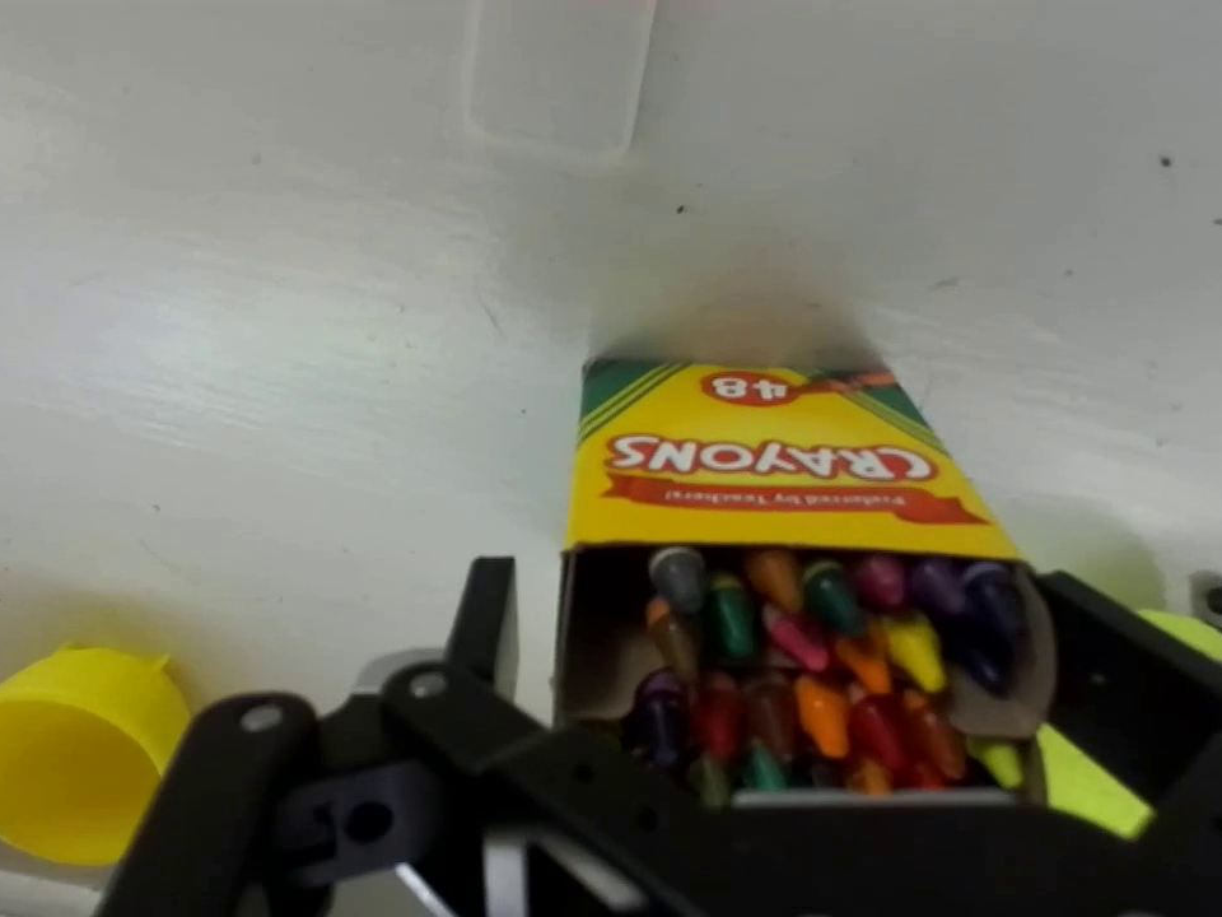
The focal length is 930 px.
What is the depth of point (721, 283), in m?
0.209
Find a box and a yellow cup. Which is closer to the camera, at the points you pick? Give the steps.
Box: pixel (778, 492), depth ≈ 16.0 cm
Yellow cup: pixel (69, 755), depth ≈ 24.9 cm
Compare the depths: 16.0 < 24.9
Answer: box
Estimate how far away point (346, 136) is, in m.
0.199
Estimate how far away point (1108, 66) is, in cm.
18.4
